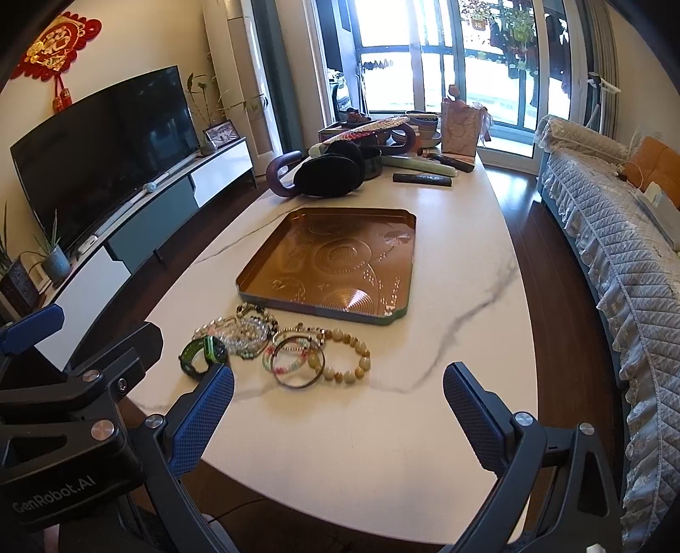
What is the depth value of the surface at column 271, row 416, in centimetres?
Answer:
Around 24.9cm.
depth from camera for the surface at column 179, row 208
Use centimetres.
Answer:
Around 118.4cm.
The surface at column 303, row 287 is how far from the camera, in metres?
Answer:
Around 0.379m.
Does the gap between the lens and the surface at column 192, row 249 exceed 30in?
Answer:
Yes.
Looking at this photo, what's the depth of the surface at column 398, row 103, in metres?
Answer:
Around 2.807m.
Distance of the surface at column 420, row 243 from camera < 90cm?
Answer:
Yes.
